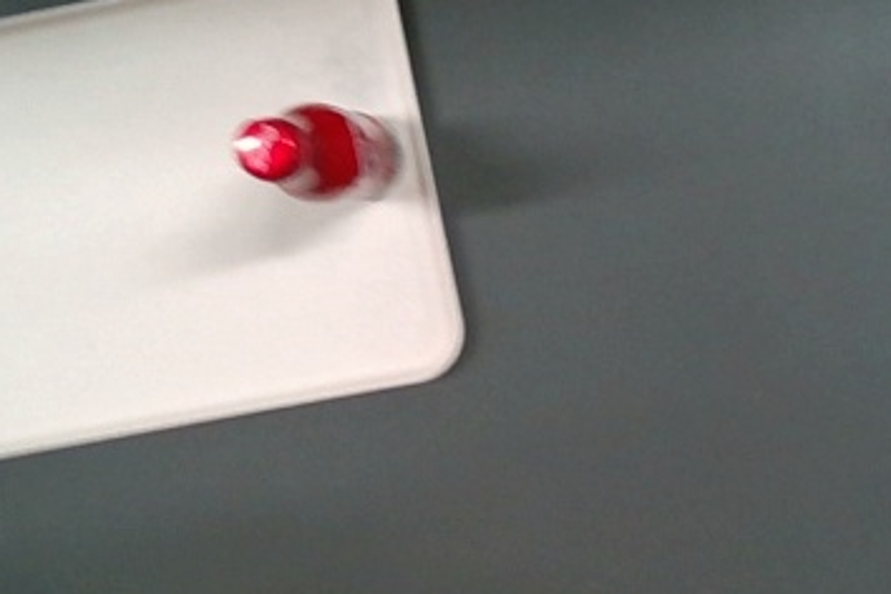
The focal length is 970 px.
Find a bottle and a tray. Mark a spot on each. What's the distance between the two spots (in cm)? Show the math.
Bottle: pixel (315, 149), depth ≈ 45.5 cm
Tray: pixel (56, 288), depth ≈ 61.6 cm
Difference in the image plane ≈ 21.7 cm
Depth difference = 61.6 - 45.5 = 16.1 cm
Distance = sqrt(difference in the image plane^2 + depth difference^2) = sqrt(21.7^2 + 16.1^2) = 27.0 cm
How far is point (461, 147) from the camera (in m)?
0.60
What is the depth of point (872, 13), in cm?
59.1
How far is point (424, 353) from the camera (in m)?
0.62
